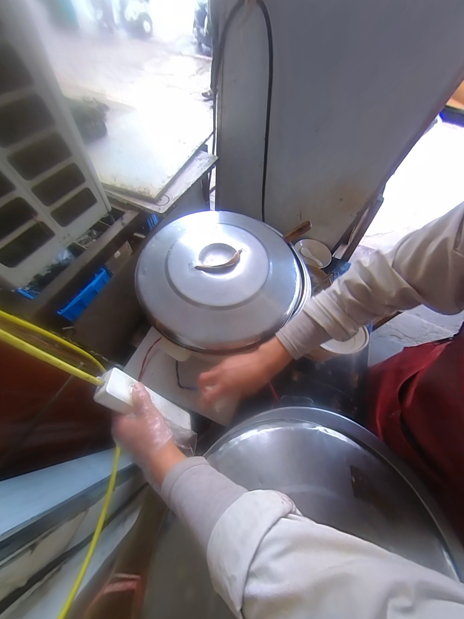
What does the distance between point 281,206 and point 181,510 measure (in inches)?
37.46

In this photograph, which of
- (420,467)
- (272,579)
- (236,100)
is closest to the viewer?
(272,579)

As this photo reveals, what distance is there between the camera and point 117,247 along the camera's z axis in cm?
57.2

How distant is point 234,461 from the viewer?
1.109 feet

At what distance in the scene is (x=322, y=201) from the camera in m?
0.778

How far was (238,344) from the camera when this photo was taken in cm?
46.1

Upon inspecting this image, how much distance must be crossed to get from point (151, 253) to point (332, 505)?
0.589 m

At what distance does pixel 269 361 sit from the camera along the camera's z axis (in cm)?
38.6

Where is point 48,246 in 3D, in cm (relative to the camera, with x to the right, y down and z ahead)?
(-41.4, -14.3, 47.3)

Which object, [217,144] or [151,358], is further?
[217,144]

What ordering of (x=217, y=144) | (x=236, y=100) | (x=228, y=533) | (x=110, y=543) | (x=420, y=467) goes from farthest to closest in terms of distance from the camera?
(x=217, y=144), (x=236, y=100), (x=110, y=543), (x=420, y=467), (x=228, y=533)

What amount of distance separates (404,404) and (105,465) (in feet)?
2.065

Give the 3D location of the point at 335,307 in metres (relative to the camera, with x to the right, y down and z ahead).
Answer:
(0.177, -0.003, 0.359)

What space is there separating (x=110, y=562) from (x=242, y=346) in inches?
20.93

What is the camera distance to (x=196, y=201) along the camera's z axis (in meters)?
0.701

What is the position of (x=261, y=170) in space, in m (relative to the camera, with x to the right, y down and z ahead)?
(0.111, -0.527, 0.791)

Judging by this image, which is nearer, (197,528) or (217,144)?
(197,528)

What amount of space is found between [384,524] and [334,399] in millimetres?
392

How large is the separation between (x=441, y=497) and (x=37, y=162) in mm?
891

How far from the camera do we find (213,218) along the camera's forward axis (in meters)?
0.605

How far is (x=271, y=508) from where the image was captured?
0.218 metres

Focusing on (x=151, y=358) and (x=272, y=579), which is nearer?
(x=272, y=579)

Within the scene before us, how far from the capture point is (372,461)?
1.148 ft
